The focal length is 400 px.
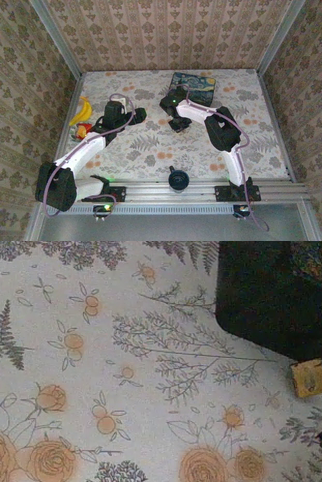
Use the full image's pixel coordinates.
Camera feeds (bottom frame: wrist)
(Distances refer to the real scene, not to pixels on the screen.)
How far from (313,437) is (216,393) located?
0.330 ft

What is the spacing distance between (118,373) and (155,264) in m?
0.11

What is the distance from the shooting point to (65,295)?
28.5cm

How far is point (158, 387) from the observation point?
0.951 ft

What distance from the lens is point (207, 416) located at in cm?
30.0

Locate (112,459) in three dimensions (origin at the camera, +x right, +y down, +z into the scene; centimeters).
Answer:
(-3.1, 6.2, 25.1)

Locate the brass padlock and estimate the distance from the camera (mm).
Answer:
[309,378], 341 mm

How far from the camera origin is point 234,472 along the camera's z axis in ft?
0.95

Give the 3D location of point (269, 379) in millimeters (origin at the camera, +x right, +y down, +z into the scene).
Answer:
(92, 15, 347)

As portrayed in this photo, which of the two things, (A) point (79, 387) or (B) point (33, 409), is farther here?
(A) point (79, 387)

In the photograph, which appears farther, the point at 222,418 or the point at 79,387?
the point at 222,418

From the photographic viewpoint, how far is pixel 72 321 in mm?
279

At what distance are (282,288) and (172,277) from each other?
3.68 inches

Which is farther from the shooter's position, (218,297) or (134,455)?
(218,297)

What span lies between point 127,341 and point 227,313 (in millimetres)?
91

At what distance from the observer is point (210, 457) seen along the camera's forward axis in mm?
286

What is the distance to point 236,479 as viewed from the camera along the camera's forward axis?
289mm

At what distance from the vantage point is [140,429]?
26.9 centimetres
